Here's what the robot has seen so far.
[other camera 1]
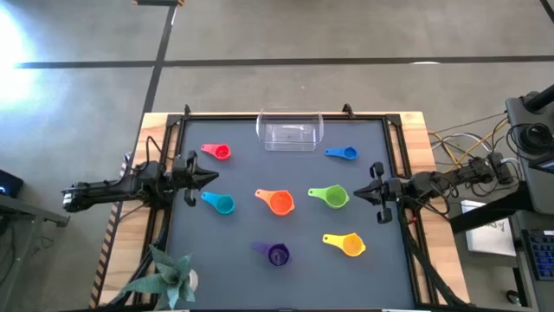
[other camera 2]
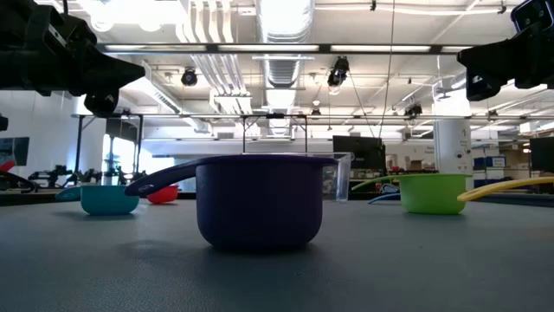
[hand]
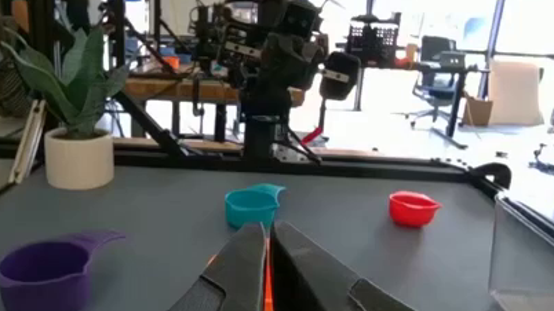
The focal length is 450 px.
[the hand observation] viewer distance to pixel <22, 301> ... 1 foot
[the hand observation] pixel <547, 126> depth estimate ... 16 feet
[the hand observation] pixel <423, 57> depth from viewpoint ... 15 feet
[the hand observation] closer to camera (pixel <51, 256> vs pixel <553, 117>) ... pixel <51, 256>
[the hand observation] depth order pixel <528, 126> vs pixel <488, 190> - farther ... pixel <528, 126>
